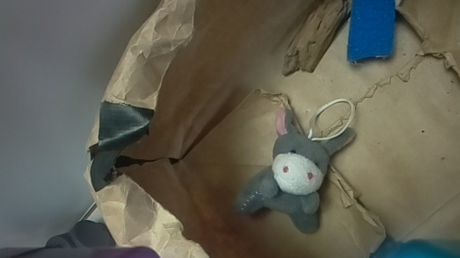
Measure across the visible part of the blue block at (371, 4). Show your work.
Physical span ≈ 2.7 cm
Edge pixels: (352, 3), (395, 7)
Span in the image = sqrt((395 - 352)^2 + (7 - 3)^2) = 43 px
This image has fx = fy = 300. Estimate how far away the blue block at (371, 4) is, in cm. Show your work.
Depth = focal length * physical span / span in the image = 300 * 2.7 / 43 = 18.8 cm
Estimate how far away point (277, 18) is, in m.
0.202
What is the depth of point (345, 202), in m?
0.204
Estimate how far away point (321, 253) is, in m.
0.214
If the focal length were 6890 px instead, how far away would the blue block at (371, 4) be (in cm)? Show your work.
Depth = focal length * physical span / span in the image = 6890 * 2.7 / 43 = 432.6 cm
